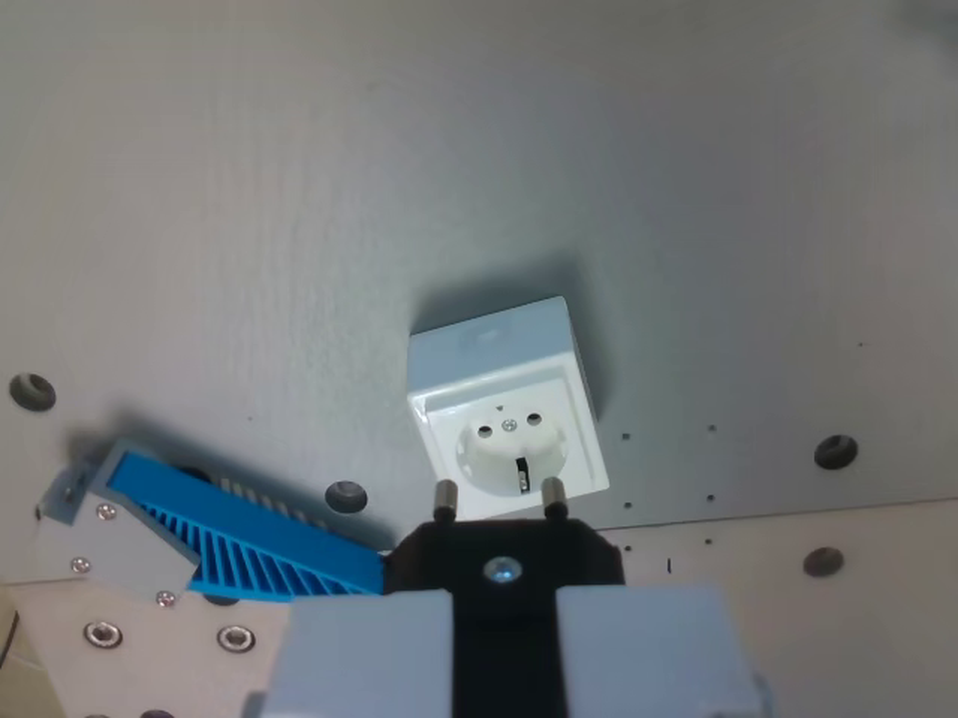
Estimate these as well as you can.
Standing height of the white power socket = 1.9 inches.
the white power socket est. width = 2.4 inches.
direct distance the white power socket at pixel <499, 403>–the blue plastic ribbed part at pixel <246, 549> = 4.9 inches.
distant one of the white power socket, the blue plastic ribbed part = The blue plastic ribbed part.
